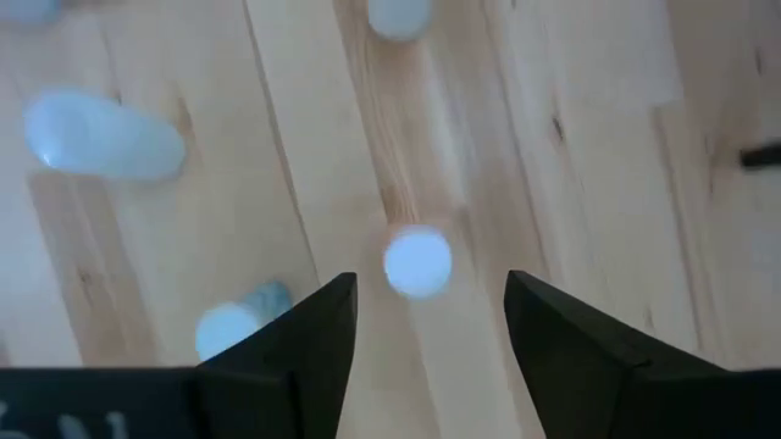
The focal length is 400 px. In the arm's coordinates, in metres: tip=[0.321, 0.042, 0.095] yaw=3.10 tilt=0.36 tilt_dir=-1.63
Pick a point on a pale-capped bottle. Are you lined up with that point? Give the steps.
Pale-capped bottle: at (417, 262)
Going straight down, the gripper lands at: (420, 269)
Error right in the image ≈ -0.001 m
Error up in the image ≈ 0.002 m
Image right, in the arm's axes = (cos(yaw), sin(yaw)) = (cos(3.10), sin(3.10)) = (-0.999, 0.042)
Image up, in the arm's axes = (-sin(yaw), cos(yaw)) = (-0.042, -0.999)
Move = error right * image right + error up * image up = -0.001 * (-0.999, 0.042) + 0.002 * (-0.042, -0.999) = (0.001, -0.002) m
Goal = tip + move = (0.321, 0.042) + (0.001, -0.002) = (0.322, 0.040) m
Length of the move = sqrt(0.001^2 + (-0.002)^2) = 0.002 m
Lined up (within 0.02 m)? 0.002 < 0.02, so yes
